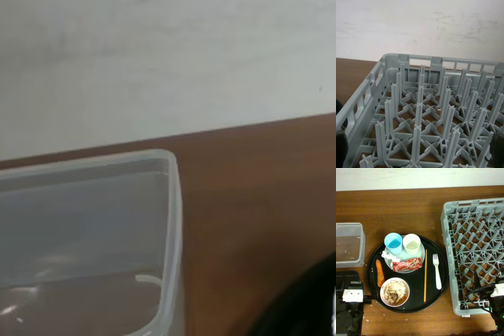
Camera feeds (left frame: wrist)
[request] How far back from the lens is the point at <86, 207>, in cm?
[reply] 38.3 cm.
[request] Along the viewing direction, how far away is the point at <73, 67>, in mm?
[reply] Its depth is about 605 mm.
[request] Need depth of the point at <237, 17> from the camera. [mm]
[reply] It's 571 mm away.
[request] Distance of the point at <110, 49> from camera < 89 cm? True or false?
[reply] True.
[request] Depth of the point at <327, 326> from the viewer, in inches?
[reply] Its depth is about 11.9 in.
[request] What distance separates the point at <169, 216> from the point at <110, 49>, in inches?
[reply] About 14.2 in.
